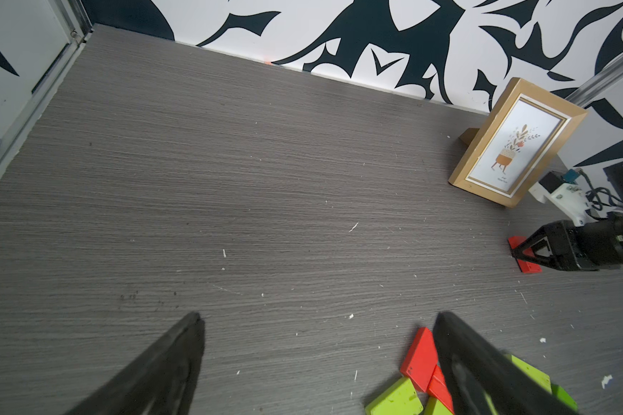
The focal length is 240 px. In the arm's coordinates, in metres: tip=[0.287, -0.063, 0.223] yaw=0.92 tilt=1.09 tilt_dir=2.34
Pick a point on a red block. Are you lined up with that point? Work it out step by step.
Red block: at (420, 363)
Where the gripper would land if lowered vertically: (261, 351)
Offset right in the picture ≈ 0.188 m
Offset up in the picture ≈ -0.010 m
Picture right, in the arm's axes = (cos(yaw), sin(yaw)) = (cos(0.92), sin(0.92)) = (0.606, 0.796)
Picture up, in the arm's axes = (-sin(yaw), cos(yaw)) = (-0.796, 0.606)
Move = offset right * picture right + offset up * picture up = 0.188 * (0.606, 0.796) + (-0.010) * (-0.796, 0.606) = (0.122, 0.144) m
New position = tip + move = (0.287, -0.063) + (0.122, 0.144) = (0.409, 0.081) m
Length of the move = sqrt(0.122^2 + 0.144^2) = 0.189 m
Lined up (within 0.02 m)? 0.189 >= 0.02, so no
